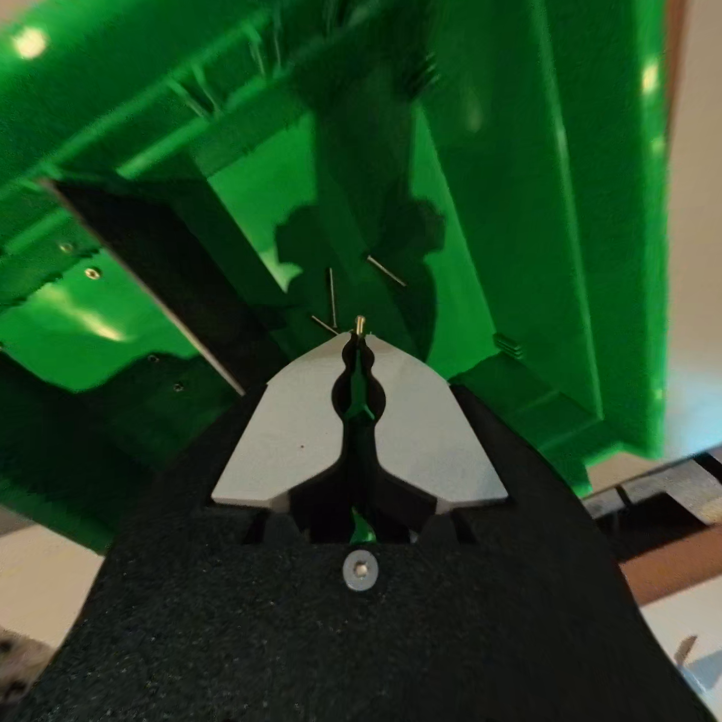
(1) How far into the scene is the spot at pixel (622, 429), counting from the camera (cm)?
Solution: 14.9 centimeters
(2) Please tell me the depth of the spot at pixel (490, 202) as seen from the camera. I need it in cm.
Solution: 14.5 centimeters
(3) Quick one: depth of the spot at pixel (196, 129) (cm)?
Solution: 10.0 centimeters
(4) Does the gap between the lens and the spot at pixel (666, 509) exceed 20 centimeters?
Solution: Yes
(5) Depth reading at the spot at pixel (171, 50) (cm)?
Solution: 6.8 centimeters
(6) How far do you reckon the spot at pixel (490, 202) is from the spot at pixel (282, 652) (cm)?
Solution: 17.1 centimeters
